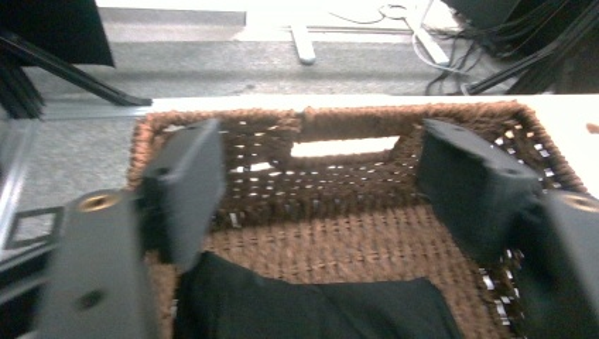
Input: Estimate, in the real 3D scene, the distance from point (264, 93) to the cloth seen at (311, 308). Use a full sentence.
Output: Measured point to point, point (264, 93) and the cloth seen at (311, 308) are 1173 mm apart.
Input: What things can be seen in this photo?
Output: Woven basket, dark cloth, gripper fingers, cables
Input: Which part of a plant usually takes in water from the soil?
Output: The roots
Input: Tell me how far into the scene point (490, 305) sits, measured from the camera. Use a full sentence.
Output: Looking through the camera, point (490, 305) is about 248 mm away.
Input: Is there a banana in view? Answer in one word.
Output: No
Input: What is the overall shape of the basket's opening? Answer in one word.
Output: Rectangular
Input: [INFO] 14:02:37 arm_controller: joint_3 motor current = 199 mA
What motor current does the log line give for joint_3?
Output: 199 mA
